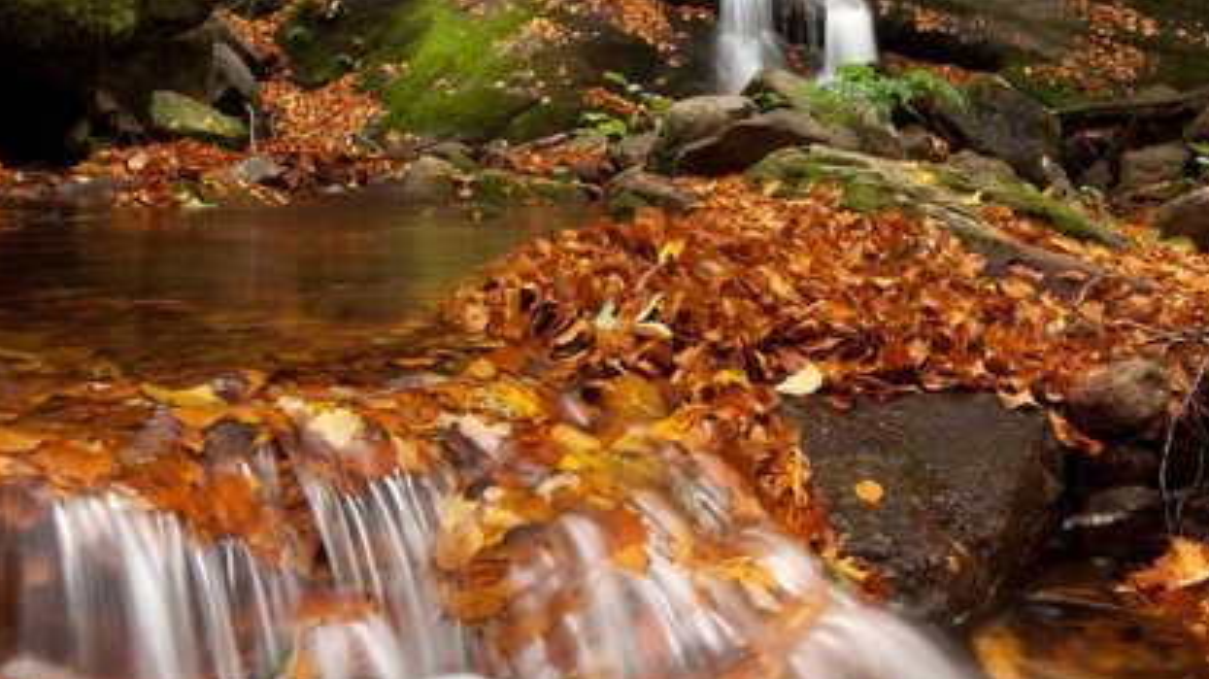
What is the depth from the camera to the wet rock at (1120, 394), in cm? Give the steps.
Edge pixels: (1065, 398), (1175, 398)
Physical size across the line of sight ≈ 37.7 cm
Size in pixels = 1175 - 1065 = 110 px
Focal length ≈ 1220 px
Distance from the camera = focal length · physical size / size in pixels = 1220 · 37.7 / 110 = 418.1 cm
